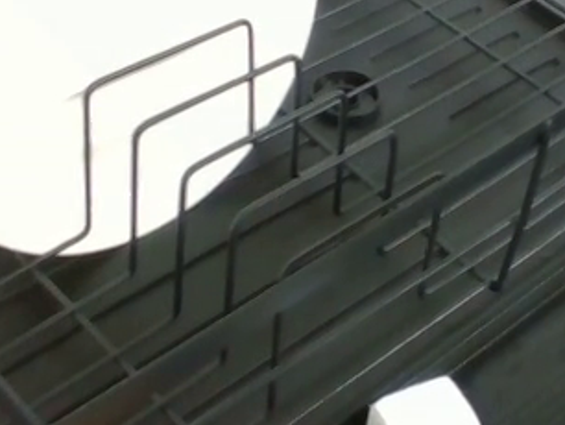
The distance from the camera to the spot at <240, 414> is forty-six centimetres.
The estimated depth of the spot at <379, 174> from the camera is fifty-nine centimetres.
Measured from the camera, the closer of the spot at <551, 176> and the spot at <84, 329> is the spot at <84, 329>.
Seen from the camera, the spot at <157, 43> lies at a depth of forty-seven centimetres.
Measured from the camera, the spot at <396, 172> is fifty-nine centimetres away.
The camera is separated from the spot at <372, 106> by sixty-three centimetres.
